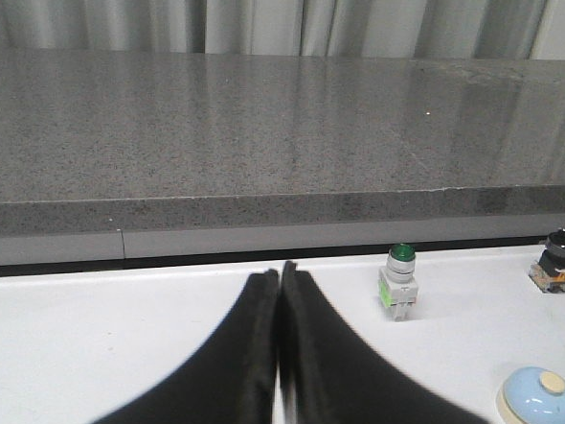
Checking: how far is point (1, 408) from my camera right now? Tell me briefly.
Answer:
38.9 cm, roughly.
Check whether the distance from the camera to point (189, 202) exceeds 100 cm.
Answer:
No
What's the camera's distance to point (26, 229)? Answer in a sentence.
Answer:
The camera is 49.1 cm from point (26, 229).
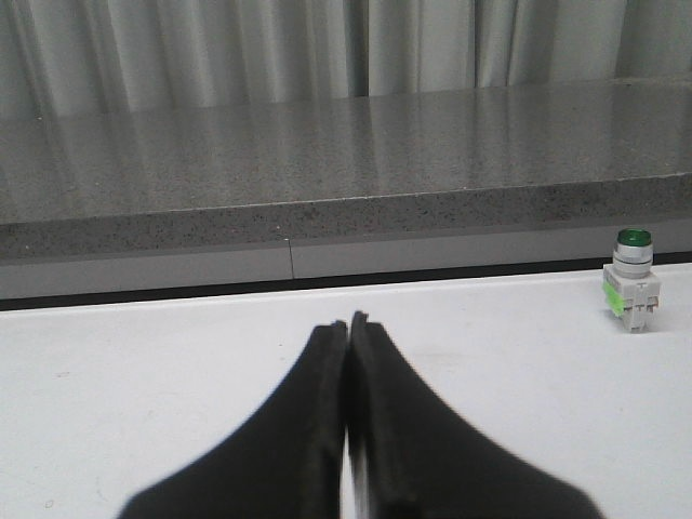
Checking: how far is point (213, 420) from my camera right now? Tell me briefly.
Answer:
37.9 cm, roughly.
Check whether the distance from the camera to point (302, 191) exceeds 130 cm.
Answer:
No
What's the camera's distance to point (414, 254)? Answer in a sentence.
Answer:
The camera is 53.8 cm from point (414, 254).
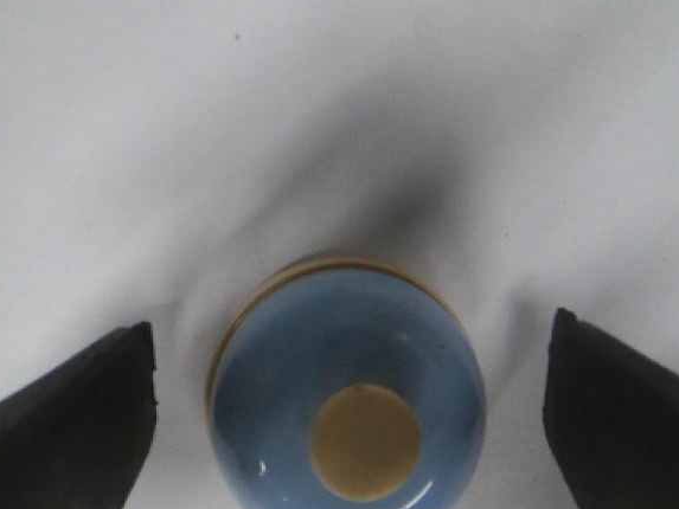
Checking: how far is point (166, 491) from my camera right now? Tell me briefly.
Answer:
14.2 cm, roughly.
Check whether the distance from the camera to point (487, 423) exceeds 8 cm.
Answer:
Yes
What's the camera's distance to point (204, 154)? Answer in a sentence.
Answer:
The camera is 14.1 cm from point (204, 154).
